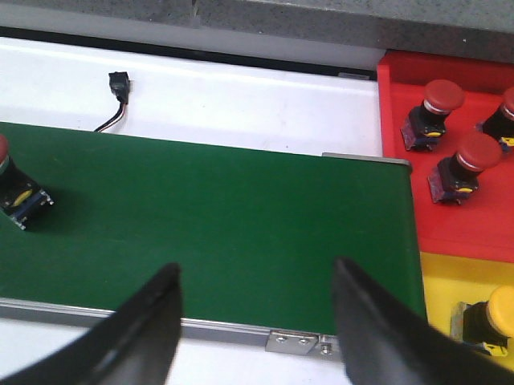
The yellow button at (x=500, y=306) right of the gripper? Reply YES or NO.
YES
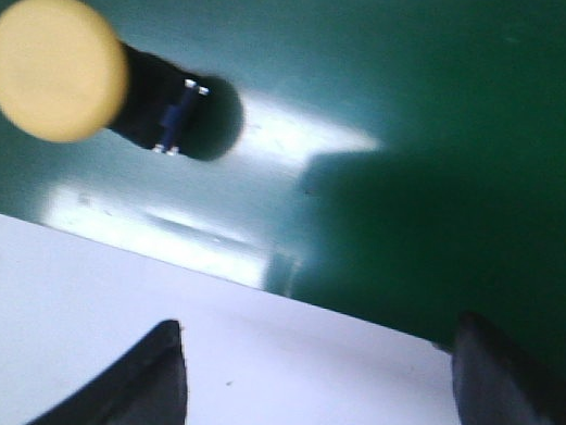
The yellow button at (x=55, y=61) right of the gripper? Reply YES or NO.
NO
